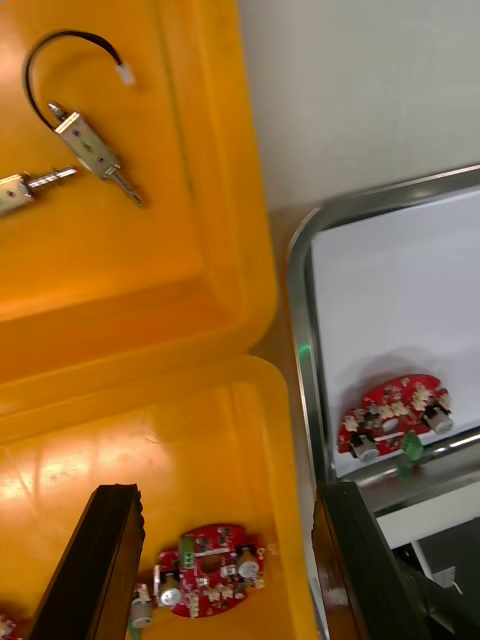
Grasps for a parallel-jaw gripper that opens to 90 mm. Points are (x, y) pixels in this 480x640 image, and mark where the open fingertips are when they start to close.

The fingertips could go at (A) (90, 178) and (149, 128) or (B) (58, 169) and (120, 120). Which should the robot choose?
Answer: B

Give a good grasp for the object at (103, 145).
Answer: [[78, 174], [116, 131]]

